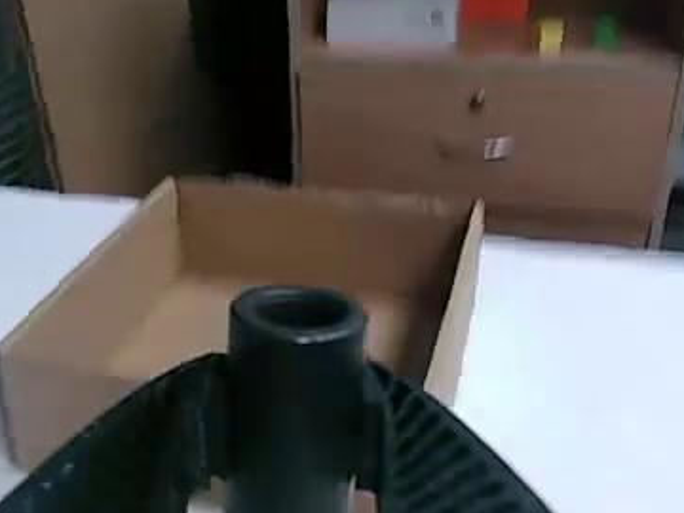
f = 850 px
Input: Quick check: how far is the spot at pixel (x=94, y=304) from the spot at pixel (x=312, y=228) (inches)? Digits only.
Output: 4.7
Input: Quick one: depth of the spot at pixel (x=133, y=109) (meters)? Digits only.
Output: 1.392
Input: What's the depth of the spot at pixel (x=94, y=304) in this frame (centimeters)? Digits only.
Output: 36.1
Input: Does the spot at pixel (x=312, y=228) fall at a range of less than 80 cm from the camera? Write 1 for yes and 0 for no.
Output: 1
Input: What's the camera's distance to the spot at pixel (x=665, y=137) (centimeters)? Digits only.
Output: 112.3
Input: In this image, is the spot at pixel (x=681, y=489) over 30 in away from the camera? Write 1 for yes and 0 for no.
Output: 0
